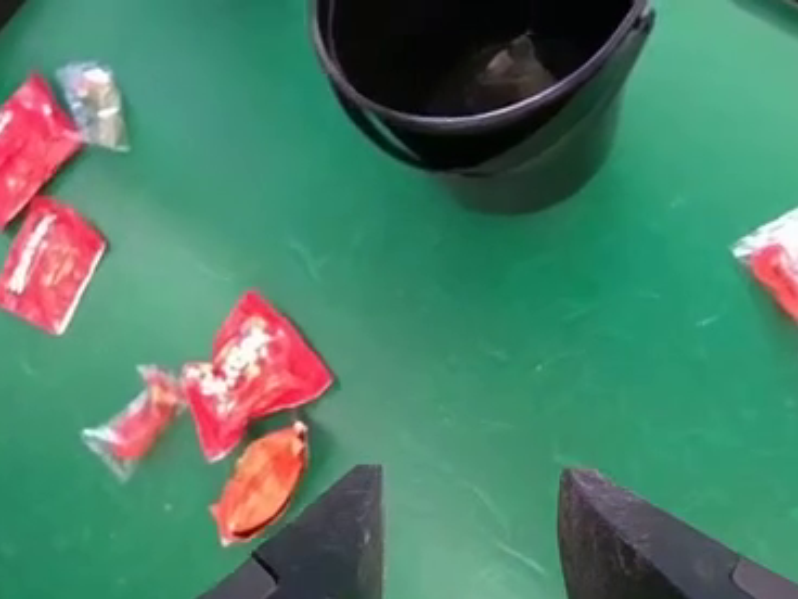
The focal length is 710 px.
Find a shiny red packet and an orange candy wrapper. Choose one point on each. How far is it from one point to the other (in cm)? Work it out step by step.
Shiny red packet: at (18, 153), depth ≈ 49.2 cm
Orange candy wrapper: at (267, 469), depth ≈ 37.4 cm
Gap in the image plane ≈ 29.0 cm
Depth gap = 49.2 − 37.4 = 11.8 cm
Straight-line distance = √(gap in the image plane² + depth gap²) = √(29.0² + 11.8²) = 31.3 cm
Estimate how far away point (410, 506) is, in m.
0.36
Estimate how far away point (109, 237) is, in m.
0.46
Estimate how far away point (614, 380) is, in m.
0.35
